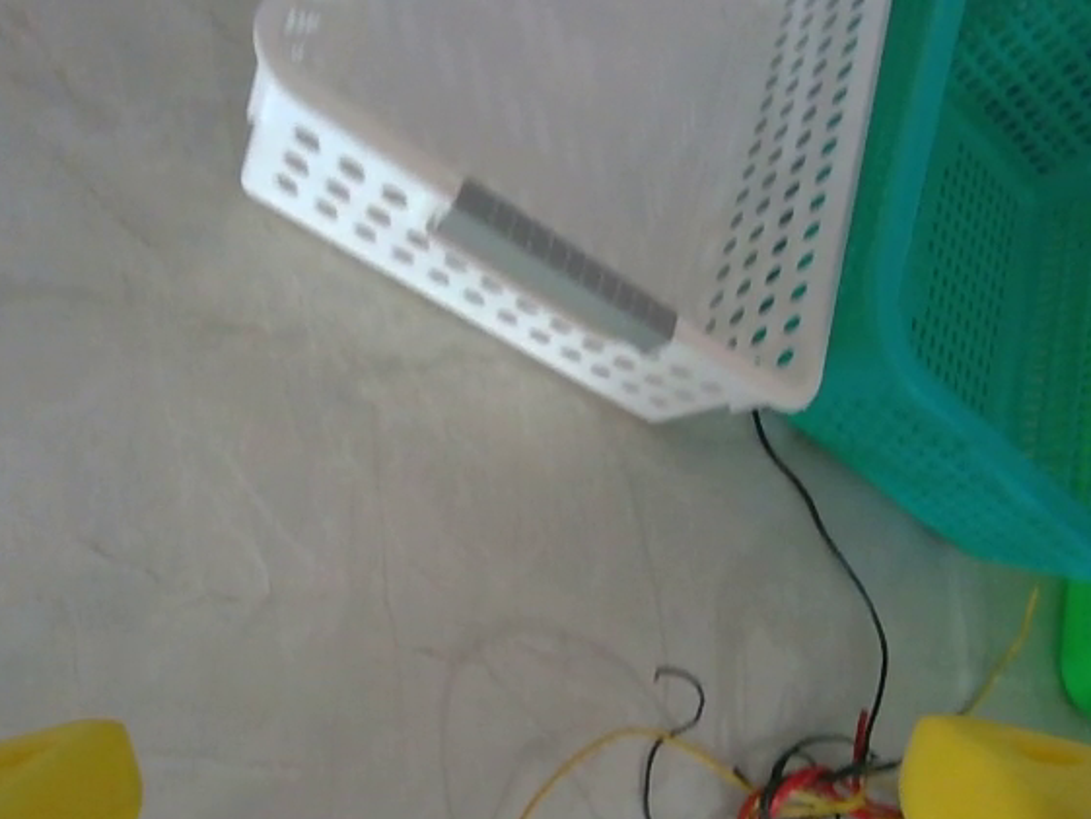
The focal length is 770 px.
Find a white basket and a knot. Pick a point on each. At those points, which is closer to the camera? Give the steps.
White basket: pixel (543, 273), depth ≈ 22.6 cm
Knot: pixel (815, 808), depth ≈ 31.7 cm
Comparison: 22.6 < 31.7
Closer: white basket
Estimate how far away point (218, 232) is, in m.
0.260
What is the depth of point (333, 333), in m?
0.274
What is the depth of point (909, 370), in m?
0.260
